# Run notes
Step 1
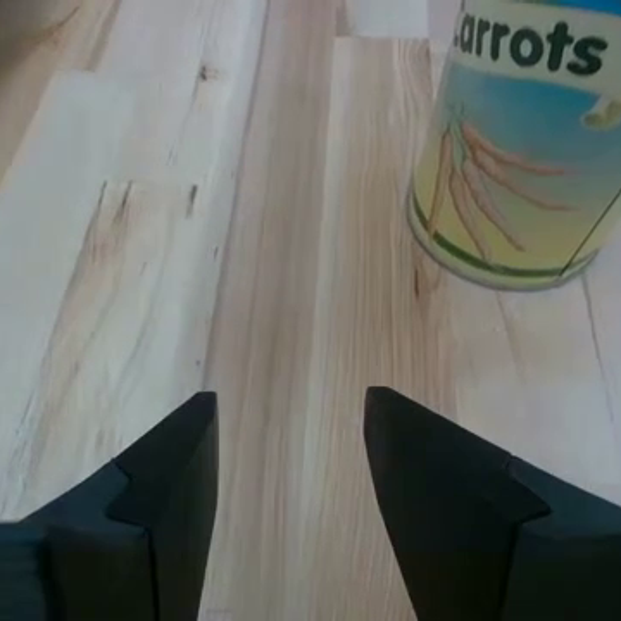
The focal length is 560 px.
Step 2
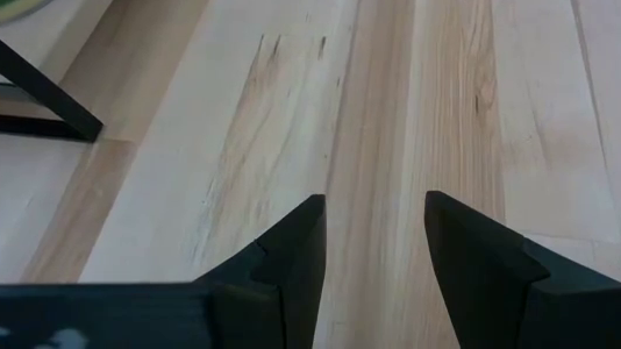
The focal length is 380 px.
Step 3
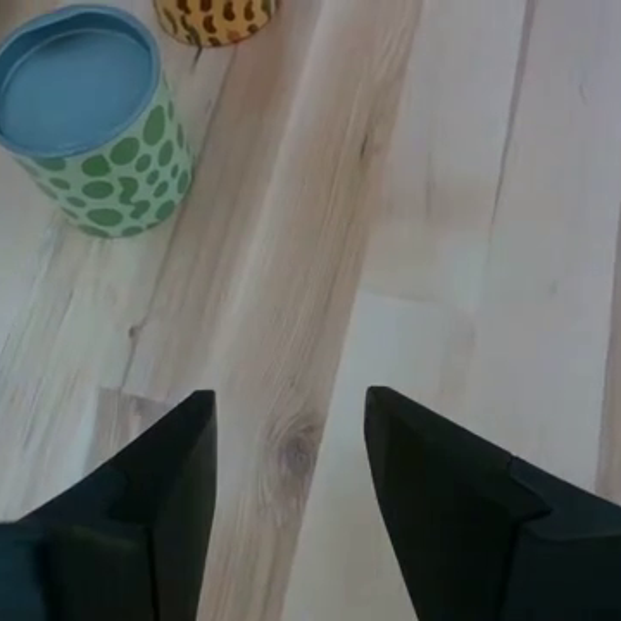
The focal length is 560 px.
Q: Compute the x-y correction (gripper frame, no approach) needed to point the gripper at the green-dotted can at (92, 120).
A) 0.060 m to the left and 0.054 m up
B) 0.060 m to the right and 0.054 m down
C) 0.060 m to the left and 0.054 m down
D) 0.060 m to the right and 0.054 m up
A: A
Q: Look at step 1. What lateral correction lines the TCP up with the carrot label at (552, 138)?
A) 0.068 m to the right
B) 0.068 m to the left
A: A
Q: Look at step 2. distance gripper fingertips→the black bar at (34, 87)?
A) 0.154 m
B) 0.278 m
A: A
